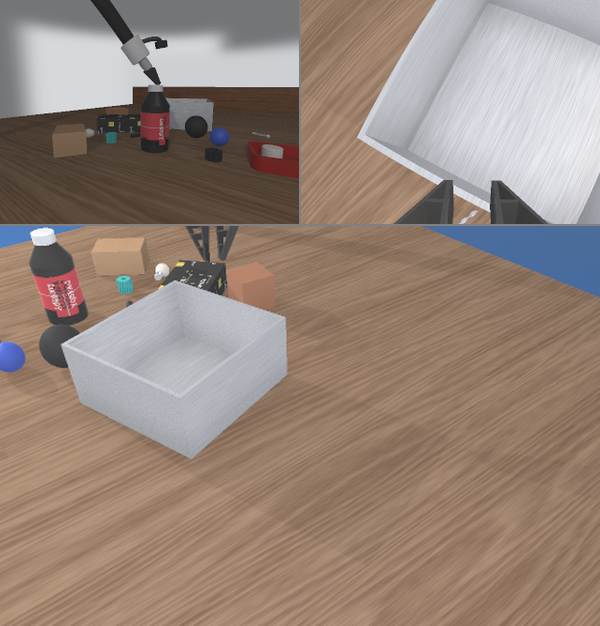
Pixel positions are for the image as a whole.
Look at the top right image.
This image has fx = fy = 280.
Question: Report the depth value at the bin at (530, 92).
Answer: 254 millimetres

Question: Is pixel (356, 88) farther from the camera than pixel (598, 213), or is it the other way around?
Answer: Pixel (356, 88)

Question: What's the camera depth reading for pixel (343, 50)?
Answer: 324 millimetres

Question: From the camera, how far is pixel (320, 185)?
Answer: 285 millimetres

